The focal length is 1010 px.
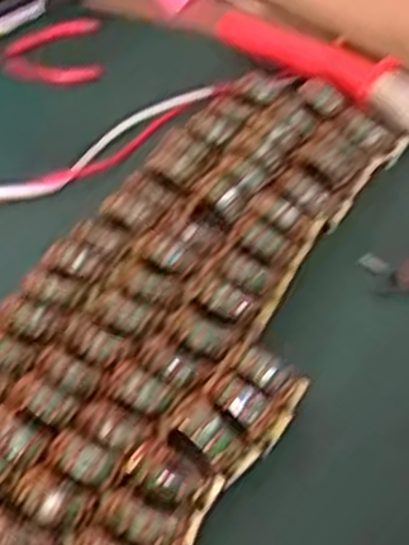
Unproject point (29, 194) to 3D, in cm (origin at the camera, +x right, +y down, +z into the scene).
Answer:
(-11.2, -5.0, 64.6)

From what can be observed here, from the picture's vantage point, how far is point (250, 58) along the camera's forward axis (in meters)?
0.742

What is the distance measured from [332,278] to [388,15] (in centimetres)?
101.1

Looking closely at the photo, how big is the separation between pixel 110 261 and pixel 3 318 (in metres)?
0.073

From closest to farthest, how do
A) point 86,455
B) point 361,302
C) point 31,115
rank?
point 86,455, point 361,302, point 31,115

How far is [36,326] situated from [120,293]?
0.048 metres

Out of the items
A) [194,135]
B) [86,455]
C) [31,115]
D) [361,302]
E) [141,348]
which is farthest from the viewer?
[31,115]

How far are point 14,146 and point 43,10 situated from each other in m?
0.141

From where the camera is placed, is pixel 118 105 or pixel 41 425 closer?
pixel 41 425

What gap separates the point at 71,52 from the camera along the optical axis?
0.783 metres

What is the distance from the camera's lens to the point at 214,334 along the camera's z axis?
518 millimetres

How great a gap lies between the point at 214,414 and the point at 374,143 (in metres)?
0.246

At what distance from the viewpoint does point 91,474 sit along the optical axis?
450 mm

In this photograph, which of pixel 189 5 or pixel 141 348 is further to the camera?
pixel 189 5

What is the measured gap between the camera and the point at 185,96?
70.5cm

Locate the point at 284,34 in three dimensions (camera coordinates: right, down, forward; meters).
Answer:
(0.056, -0.167, 0.727)

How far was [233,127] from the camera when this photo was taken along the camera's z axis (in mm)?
641

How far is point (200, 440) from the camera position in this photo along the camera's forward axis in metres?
0.463

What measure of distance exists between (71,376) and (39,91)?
32.9cm

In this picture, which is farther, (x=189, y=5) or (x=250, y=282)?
(x=189, y=5)

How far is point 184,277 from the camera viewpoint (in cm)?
55.9

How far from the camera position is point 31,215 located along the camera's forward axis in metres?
0.674

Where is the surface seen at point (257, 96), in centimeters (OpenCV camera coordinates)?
(3.4, -11.4, 66.8)
